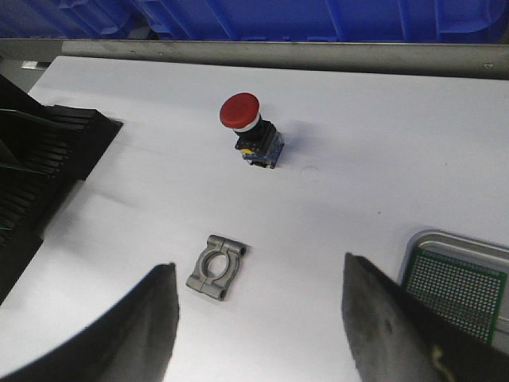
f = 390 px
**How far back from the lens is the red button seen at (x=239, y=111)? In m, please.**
0.346

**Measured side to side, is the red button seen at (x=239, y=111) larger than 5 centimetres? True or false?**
false

